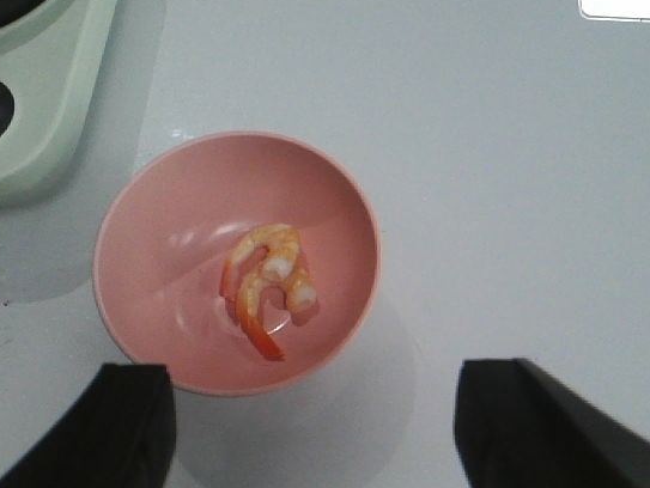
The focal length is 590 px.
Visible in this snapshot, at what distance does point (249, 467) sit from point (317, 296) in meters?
0.093

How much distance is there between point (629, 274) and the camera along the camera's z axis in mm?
344

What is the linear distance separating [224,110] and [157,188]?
0.108 metres

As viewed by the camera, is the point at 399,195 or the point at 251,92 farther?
the point at 251,92

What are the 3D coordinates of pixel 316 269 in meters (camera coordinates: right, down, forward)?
(-0.005, 0.014, 0.322)

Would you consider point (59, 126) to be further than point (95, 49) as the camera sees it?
No

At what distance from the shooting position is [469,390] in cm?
10.5

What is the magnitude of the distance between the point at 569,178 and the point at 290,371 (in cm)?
21.7

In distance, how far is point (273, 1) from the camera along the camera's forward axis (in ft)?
1.429

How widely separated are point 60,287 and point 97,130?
0.355ft

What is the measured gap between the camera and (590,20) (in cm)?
43.3

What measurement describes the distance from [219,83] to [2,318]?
7.88 inches

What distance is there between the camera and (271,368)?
29.5cm

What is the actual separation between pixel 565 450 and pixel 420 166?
29.8 cm

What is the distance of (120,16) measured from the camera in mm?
423

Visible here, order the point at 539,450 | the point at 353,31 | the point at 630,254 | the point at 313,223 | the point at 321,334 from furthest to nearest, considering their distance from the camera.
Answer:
1. the point at 353,31
2. the point at 630,254
3. the point at 313,223
4. the point at 321,334
5. the point at 539,450

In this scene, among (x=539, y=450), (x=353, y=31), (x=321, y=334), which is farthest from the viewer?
(x=353, y=31)

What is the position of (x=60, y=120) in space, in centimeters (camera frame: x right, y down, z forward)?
(-14.0, -6.6, 31.0)

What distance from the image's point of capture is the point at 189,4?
16.99 inches

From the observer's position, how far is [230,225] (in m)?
0.335

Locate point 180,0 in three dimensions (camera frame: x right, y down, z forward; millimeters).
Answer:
(-107, -179, 433)

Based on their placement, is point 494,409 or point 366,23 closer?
point 494,409

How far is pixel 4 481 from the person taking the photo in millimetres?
78
